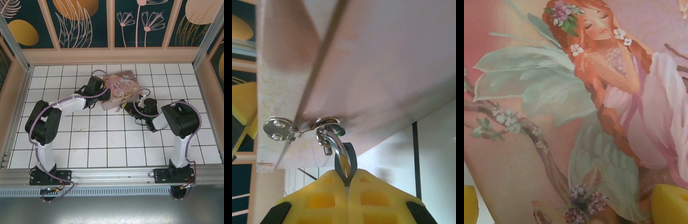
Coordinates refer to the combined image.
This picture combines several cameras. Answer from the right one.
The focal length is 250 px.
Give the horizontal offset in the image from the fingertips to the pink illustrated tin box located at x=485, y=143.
Just about 2.9 cm to the left.

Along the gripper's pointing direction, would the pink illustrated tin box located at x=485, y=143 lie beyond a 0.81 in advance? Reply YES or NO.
NO.

